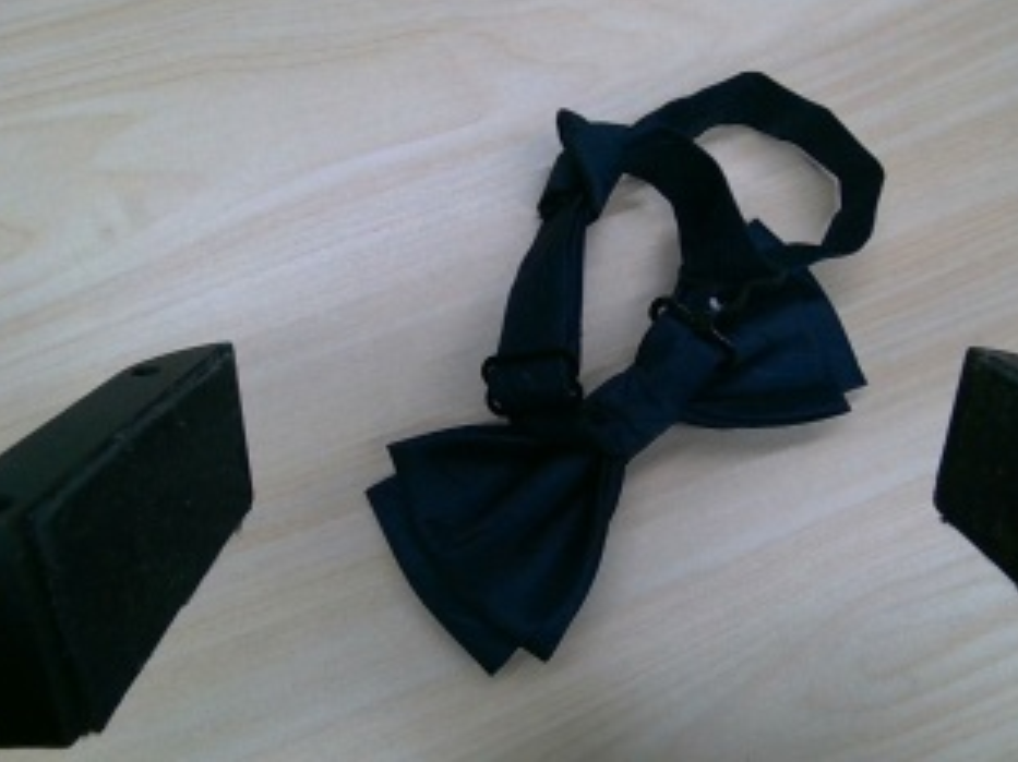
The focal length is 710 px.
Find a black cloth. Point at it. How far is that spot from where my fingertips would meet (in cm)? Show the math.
Where the fingertips would meet: pixel (607, 382), depth ≈ 11.2 cm
Black cloth: pixel (499, 495), depth ≈ 15.7 cm
Forward = object depth - fingertip depth = 15.7 - 11.2 = 4.5 cm
Right of the fingertips ≈ -2.0 cm
Down from the fingertips ≈ 2.6 cm
Straight-line distance = √(forward² + right² + down²) = √(4.5² + (-2.0)² + 2.6²) = 5.6 cm
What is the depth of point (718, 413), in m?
0.158
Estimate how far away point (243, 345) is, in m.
0.166
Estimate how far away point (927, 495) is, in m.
0.172
